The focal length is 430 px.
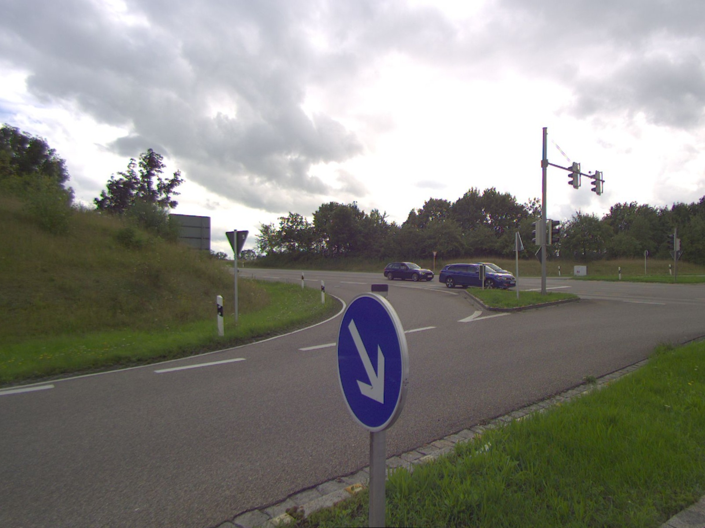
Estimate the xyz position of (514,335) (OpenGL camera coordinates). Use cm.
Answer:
(370, -158, -961)

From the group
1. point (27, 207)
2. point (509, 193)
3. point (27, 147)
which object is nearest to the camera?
point (27, 207)

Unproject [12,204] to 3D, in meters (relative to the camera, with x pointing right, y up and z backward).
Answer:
(-12.10, 2.03, -16.47)

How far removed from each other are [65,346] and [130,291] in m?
5.37

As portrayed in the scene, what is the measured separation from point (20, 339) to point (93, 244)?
645 centimetres

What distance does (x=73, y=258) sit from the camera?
1441cm

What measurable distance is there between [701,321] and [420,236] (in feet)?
170

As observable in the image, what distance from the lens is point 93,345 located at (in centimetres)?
961

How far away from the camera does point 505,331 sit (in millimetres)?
10293

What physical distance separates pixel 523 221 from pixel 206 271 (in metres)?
49.4

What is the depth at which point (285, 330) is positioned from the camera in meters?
11.8

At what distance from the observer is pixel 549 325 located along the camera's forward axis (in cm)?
1107

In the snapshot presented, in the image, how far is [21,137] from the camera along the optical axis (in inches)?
1534

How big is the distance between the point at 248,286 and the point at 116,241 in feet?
21.9

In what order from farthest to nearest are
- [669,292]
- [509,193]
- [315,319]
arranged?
[509,193] → [669,292] → [315,319]

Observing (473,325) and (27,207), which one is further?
(27,207)

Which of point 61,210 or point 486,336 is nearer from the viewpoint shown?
point 486,336

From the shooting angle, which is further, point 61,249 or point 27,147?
point 27,147

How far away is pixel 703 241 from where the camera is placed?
171ft

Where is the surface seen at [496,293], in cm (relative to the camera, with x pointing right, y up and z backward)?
(630, -122, -1845)

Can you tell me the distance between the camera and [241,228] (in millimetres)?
12477

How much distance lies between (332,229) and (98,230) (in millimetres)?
54740

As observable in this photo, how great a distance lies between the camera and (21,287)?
39.3ft
